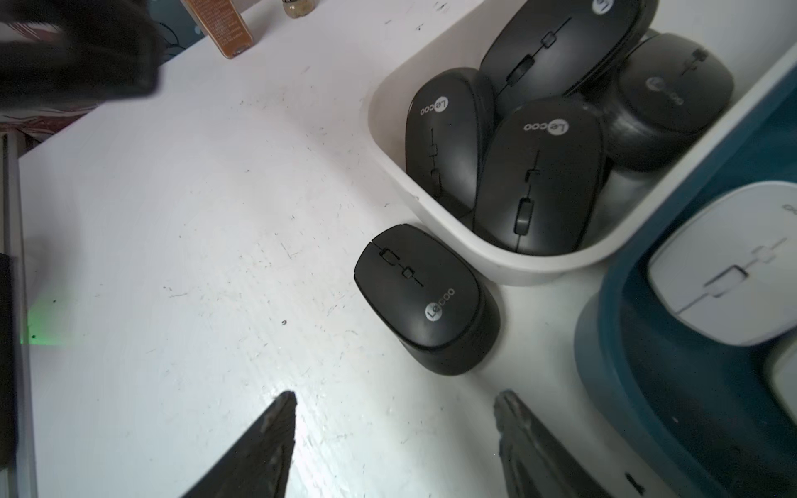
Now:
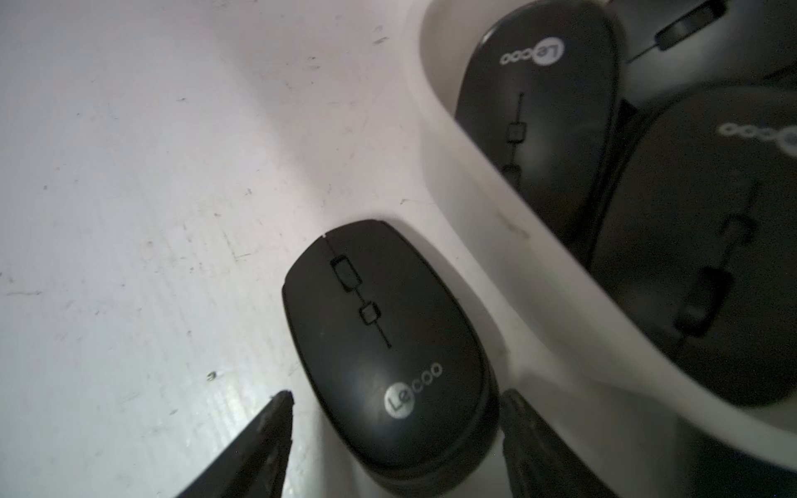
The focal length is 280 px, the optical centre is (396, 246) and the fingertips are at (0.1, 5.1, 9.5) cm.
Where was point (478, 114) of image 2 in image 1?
[415, 143]
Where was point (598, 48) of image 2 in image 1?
[465, 96]
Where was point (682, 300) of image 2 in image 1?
[515, 218]
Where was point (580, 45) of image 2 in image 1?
[455, 97]
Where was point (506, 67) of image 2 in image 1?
[423, 115]
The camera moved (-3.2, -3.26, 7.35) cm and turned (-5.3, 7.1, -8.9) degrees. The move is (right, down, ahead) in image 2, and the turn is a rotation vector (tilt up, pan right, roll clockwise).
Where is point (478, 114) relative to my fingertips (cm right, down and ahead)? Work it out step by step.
In image 1: (415, 143)
Lens distortion: small
With the camera's turn undone = (415, 143) rotated by (5.3, -7.1, 8.9) degrees = (399, 115)
Shift in x = 399 − 478 = -79 px
Pixels from centre = 399 − 396 = 3 px
Depth = (focal length × move right − pixels from centre × move ahead) ÷ shift = (280 × (-3.2) − 3 × 7.35) ÷ (-79) = (-896 − 22.05) ÷ (-79) = -918.05 ÷ (-79) = 11.6 cm
Right of the camera ≈ 3.4 cm
Down from the camera ≈ -5.1 cm
Offset = (right, down, depth) − fingertips = (3.4, -5.1, 11.6) − (0.1, 5.1, 9.5) = (3.3, -10.2, 2.1) cm
Between the fingers? no
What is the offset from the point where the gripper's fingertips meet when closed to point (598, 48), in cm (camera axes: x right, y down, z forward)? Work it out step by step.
In image 1: (465, 96)
Lens distortion: small
With the camera's turn undone = (465, 96) rotated by (5.3, -7.1, 8.9) degrees = (457, 76)
Shift in x = 457 − 598 = -141 px
Pixels from centre = 457 − 396 = 61 px
Depth = (focal length × move right − pixels from centre × move ahead) ÷ shift = (280 × (-3.2) − 61 × 7.35) ÷ (-141) = (-896 − 448.35) ÷ (-141) = -1344.35 ÷ (-141) = 9.5 cm
Right of the camera ≈ 6.9 cm
Down from the camera ≈ -6.3 cm
Offset = (right, down, depth) − fingertips = (6.9, -6.3, 9.5) − (0.1, 5.1, 9.5) = (6.8, -11.4, 0.0) cm
Between the fingers? no
